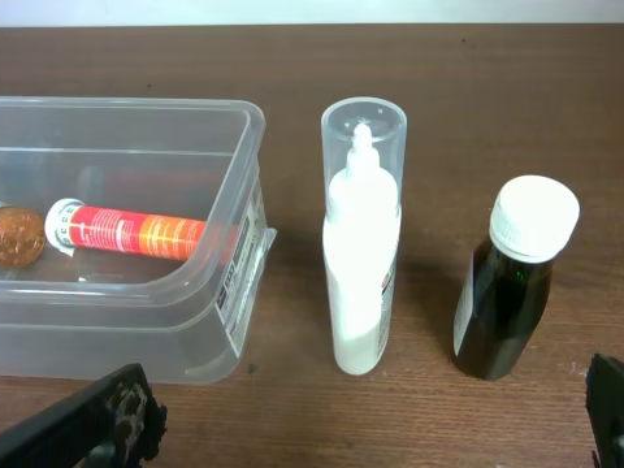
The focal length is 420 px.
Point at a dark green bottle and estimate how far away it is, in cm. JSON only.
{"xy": [534, 213], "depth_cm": 15.4}
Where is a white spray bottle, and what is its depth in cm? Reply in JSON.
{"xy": [364, 121], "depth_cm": 15.0}
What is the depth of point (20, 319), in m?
0.176
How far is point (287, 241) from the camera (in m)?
0.298
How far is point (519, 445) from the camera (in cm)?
20.3
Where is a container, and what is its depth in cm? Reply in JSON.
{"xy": [87, 312], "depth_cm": 16.5}
